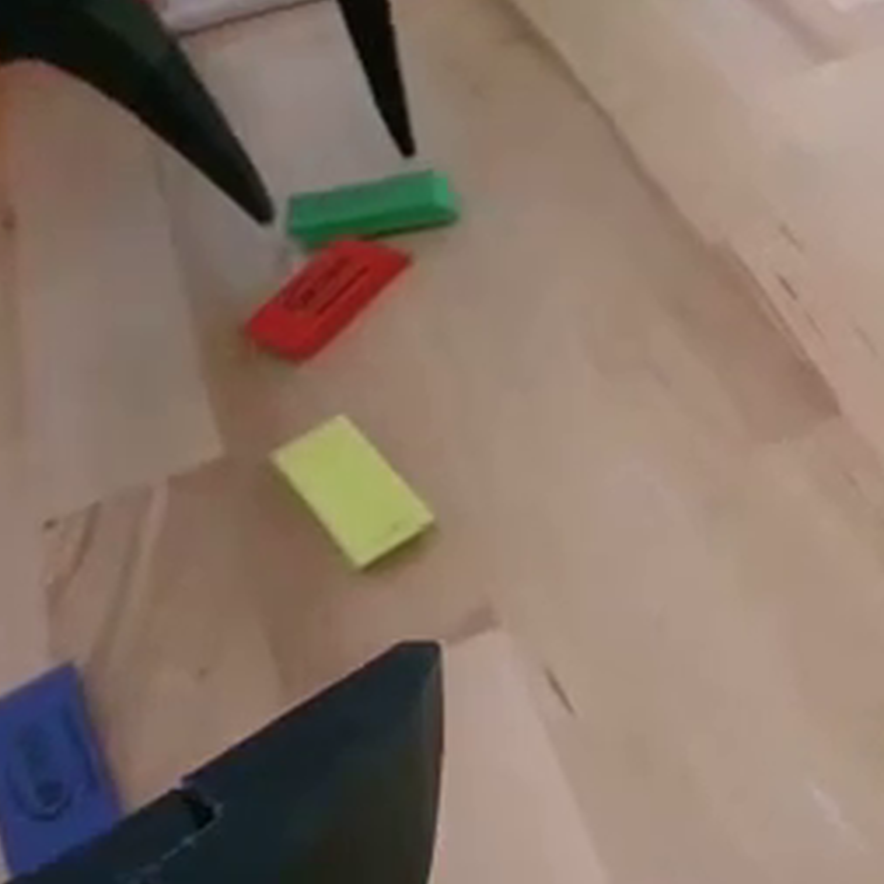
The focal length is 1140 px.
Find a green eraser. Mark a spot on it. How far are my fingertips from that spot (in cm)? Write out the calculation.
Where the fingertips would meet: at (716, 684), depth ≈ 10.9 cm
Green eraser: at (400, 204), depth ≈ 32.8 cm
Ahead = object depth − fingertip depth = 32.8 − 10.9 = 21.9 cm
Right of the fingertips ≈ -7.0 cm
Down from the fingertips ≈ -10.1 cm
Total distance = √(ahead² + right² + down²) = √(21.9² + (-7.0)² + (-10.1)²) = 25.1 cm
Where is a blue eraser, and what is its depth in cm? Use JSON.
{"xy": [50, 798], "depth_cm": 21.6}
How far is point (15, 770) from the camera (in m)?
0.22
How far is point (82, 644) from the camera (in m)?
0.25
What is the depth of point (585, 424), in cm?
27.3
